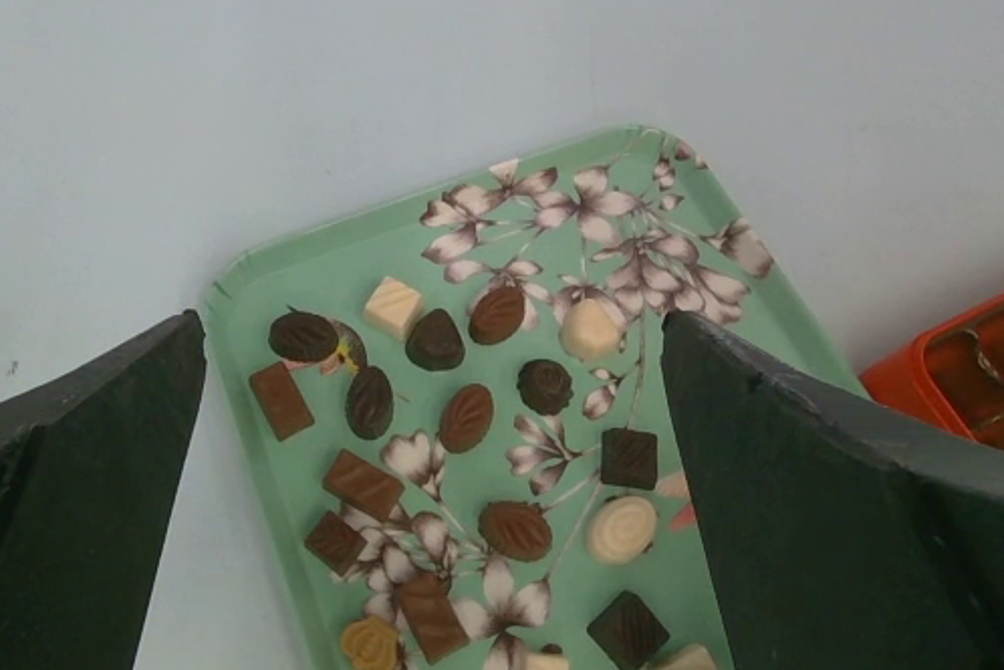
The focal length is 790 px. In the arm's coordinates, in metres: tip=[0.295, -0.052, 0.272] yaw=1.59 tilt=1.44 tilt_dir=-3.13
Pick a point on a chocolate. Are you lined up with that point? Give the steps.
Chocolate: at (279, 396)
Going straight down, the gripper lands at: (408, 567)
Offset right in the picture ≈ -0.066 m
Offset up in the picture ≈ 0.077 m
Picture right, in the arm's axes = (cos(yaw), sin(yaw)) = (cos(1.59), sin(1.59)) = (-0.019, 1.000)
Picture up, in the arm's axes = (-sin(yaw), cos(yaw)) = (-1.000, -0.019)
Move = offset right * picture right + offset up * picture up = -0.066 * (-0.019, 1.000) + 0.077 * (-1.000, -0.019) = (-0.076, -0.067) m
Target = tip + move = (0.295, -0.052) + (-0.076, -0.067) = (0.219, -0.119) m
Distance to move = sqrt((-0.076)^2 + (-0.067)^2) = 0.101 m
Lined up (within 0.02 m)? 0.101 >= 0.02, so no
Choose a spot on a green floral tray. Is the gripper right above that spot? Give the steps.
Green floral tray: at (619, 218)
Going straight down, the gripper lands at: (408, 567)
Offset right in the picture ≈ 0.123 m
Offset up in the picture ≈ 0.195 m
Picture right, in the arm's axes = (cos(yaw), sin(yaw)) = (cos(1.59), sin(1.59)) = (-0.019, 1.000)
Picture up, in the arm's axes = (-sin(yaw), cos(yaw)) = (-1.000, -0.019)
Move = offset right * picture right + offset up * picture up = 0.123 * (-0.019, 1.000) + 0.195 * (-1.000, -0.019) = (-0.197, 0.119) m
Target = tip + move = (0.295, -0.052) + (-0.197, 0.119) = (0.098, 0.067) m
Distance to move = sqrt((-0.197)^2 + 0.119^2) = 0.230 m
Lined up (within 0.02 m)? 0.230 >= 0.02, so no
